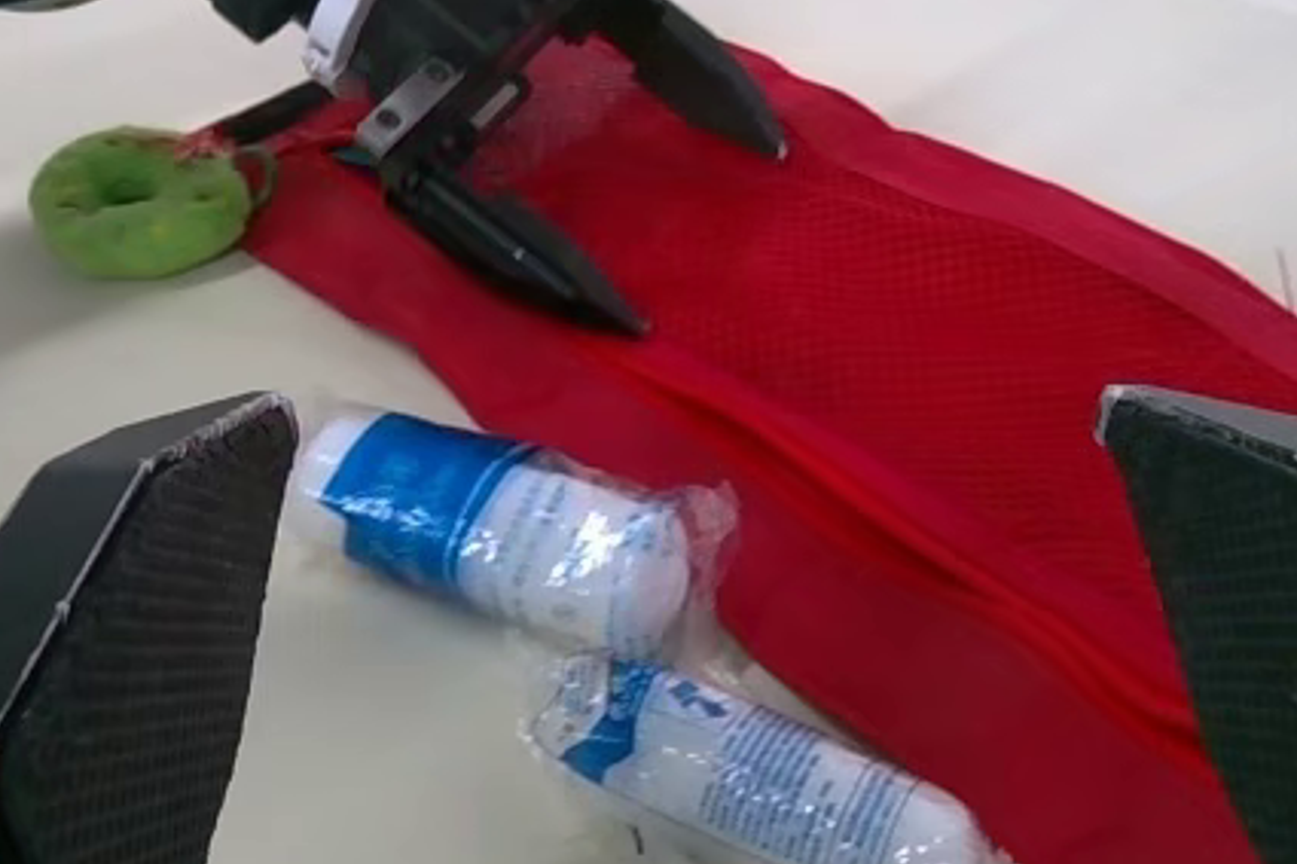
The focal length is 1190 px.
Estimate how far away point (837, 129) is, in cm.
36.5
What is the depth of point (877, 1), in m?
0.46
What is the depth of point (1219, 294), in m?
0.30
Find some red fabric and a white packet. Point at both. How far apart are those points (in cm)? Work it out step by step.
Red fabric: pixel (892, 322), depth ≈ 29.6 cm
White packet: pixel (575, 557), depth ≈ 23.0 cm
Difference in the image plane ≈ 9.2 cm
Depth difference = 29.6 - 23.0 = 6.6 cm
Total distance = √(difference in the image plane² + depth difference²) = √(9.2² + 6.6²) = 11.3 cm
